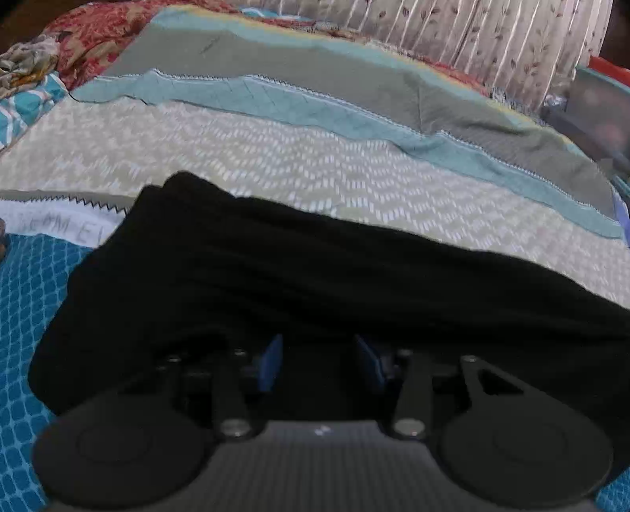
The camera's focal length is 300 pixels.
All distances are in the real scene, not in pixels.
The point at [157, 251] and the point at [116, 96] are 0.448 meters apart.
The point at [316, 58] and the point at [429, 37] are 0.804 meters apart.
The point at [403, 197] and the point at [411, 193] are 0.022 meters apart.
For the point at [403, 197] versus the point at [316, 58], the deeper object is the point at [316, 58].
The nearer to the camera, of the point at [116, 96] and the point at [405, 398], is the point at [405, 398].
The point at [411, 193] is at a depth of 0.323 meters.
